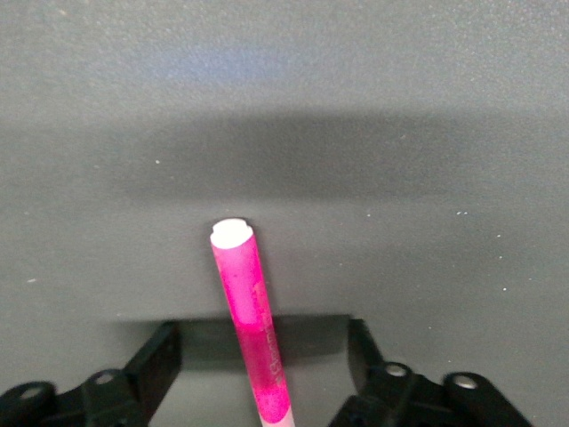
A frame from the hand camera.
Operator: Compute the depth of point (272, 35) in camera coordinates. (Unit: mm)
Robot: About 106 millimetres.
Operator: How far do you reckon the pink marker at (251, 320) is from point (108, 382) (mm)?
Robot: About 51 millimetres.
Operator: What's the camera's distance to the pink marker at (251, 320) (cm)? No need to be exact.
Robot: About 13 centimetres.
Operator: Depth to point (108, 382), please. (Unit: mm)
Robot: About 106 millimetres.
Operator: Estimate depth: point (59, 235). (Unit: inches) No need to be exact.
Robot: About 5 inches.
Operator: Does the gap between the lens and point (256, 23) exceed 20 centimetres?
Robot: No.
